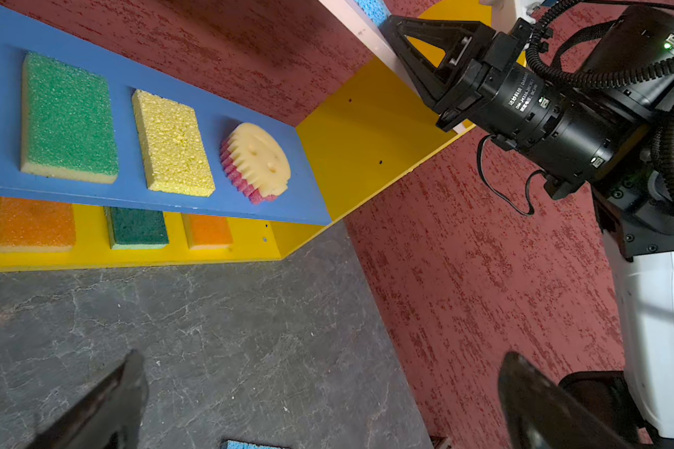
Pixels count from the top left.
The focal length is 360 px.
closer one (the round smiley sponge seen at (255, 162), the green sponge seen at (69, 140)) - The green sponge
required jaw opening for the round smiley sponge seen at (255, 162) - 10.0 centimetres
